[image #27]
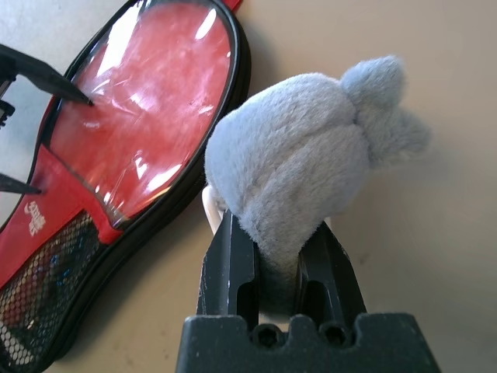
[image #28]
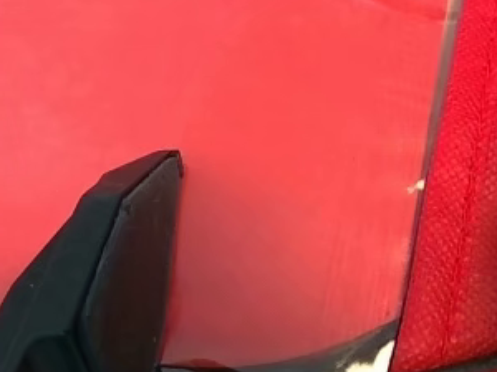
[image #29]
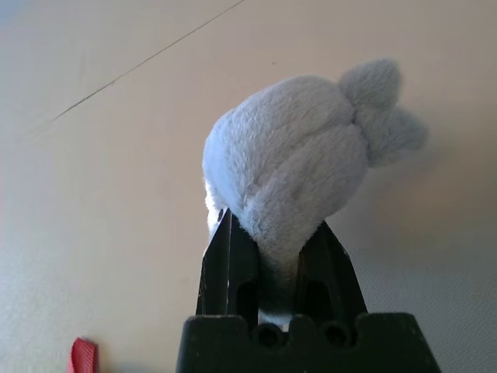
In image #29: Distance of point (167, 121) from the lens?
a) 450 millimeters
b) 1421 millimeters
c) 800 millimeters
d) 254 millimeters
d
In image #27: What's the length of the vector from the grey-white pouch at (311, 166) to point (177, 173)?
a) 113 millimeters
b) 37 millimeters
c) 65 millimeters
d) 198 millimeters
a
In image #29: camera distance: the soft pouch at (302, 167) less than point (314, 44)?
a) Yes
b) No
a
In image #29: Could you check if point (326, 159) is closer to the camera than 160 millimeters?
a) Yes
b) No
a
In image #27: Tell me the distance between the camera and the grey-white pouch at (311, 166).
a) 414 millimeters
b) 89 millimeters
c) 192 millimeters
b
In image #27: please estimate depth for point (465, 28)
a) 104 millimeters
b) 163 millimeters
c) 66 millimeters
b
